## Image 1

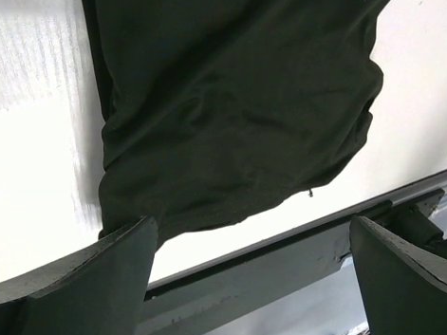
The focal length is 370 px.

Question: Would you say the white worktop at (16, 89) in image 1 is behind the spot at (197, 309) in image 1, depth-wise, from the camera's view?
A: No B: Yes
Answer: A: No

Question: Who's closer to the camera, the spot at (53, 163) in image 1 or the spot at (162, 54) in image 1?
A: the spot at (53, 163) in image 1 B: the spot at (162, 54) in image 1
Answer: B: the spot at (162, 54) in image 1

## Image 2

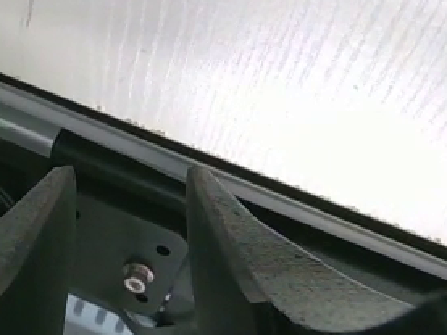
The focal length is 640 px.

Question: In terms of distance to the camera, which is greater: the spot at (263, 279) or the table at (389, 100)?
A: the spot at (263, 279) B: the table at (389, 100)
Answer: B: the table at (389, 100)

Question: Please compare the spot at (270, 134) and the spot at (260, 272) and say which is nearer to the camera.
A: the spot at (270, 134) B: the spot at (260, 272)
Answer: B: the spot at (260, 272)

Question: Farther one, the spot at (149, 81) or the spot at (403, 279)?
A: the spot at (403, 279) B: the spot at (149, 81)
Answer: A: the spot at (403, 279)

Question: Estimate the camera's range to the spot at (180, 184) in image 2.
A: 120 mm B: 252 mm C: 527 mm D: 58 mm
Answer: B: 252 mm

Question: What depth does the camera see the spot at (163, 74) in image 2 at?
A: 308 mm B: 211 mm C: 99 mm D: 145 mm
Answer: B: 211 mm

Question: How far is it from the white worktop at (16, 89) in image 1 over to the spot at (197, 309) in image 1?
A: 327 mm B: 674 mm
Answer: A: 327 mm

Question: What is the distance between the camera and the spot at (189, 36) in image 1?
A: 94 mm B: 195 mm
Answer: B: 195 mm

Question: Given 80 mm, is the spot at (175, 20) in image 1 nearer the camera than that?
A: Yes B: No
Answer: B: No

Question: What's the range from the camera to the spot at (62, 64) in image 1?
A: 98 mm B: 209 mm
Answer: B: 209 mm

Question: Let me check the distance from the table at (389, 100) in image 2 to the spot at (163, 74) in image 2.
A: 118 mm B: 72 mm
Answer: B: 72 mm

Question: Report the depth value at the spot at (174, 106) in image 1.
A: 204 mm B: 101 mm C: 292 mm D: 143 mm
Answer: A: 204 mm

